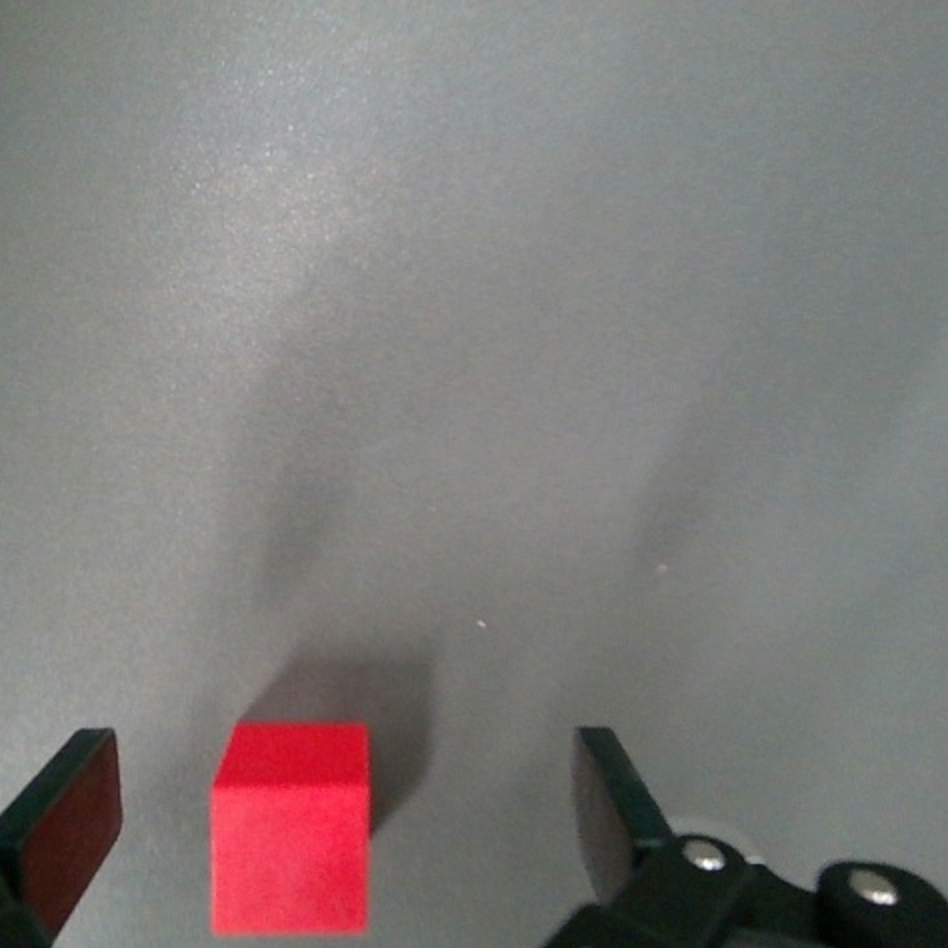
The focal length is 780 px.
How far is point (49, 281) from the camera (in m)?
0.188
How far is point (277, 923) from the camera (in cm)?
16.2
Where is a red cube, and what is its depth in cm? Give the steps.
Location: (293, 781)
Opposite edges: (212, 829), (368, 829)
Size in the image = 368 - 212 = 156 px
True size ≈ 3.3 cm
Distance from the camera = focal length · true size / size in the image = 780 · 3.3 / 156 = 16.5 cm
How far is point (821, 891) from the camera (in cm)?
10.1
